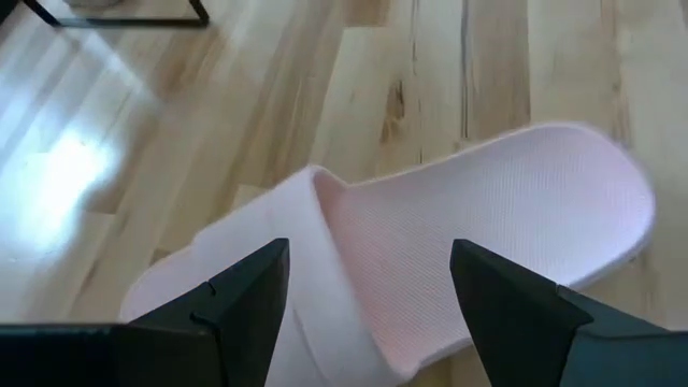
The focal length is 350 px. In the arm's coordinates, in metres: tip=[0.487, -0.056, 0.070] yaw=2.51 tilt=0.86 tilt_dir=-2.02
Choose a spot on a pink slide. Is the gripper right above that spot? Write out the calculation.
Pink slide: at (543, 194)
Going straight down, the gripper lands at: (399, 304)
Error right in the image: about 0.069 m
Error up in the image: about 0.038 m
Image right, in the arm's axes = (cos(yaw), sin(yaw)) = (cos(2.51), sin(2.51)) = (-0.807, 0.590)
Image up, in the arm's axes = (-sin(yaw), cos(yaw)) = (-0.590, -0.807)
Move = error right * image right + error up * image up = 0.069 * (-0.807, 0.590) + 0.038 * (-0.590, -0.807) = (-0.078, 0.010) m
New position = tip + move = (0.487, -0.056) + (-0.078, 0.010) = (0.409, -0.046) m
Length of the move = sqrt((-0.078)^2 + 0.010^2) = 0.079 m
Lined up (within 0.02 m)? 0.079 >= 0.02, so no
